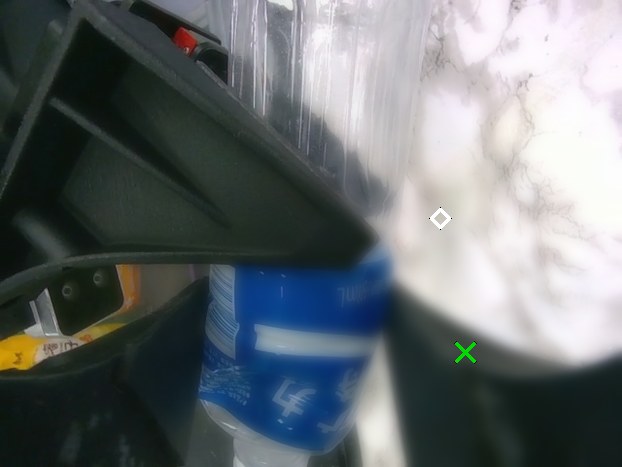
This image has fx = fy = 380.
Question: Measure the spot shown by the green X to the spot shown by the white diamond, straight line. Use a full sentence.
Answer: From the spot shown by the green X to the spot shown by the white diamond it is 29.5 cm.

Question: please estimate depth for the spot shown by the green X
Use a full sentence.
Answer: The spot shown by the green X appears at a camera distance of 7.4 cm.

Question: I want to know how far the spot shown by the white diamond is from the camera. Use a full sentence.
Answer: The z-distance from the camera to the spot shown by the white diamond is 35.3 cm.

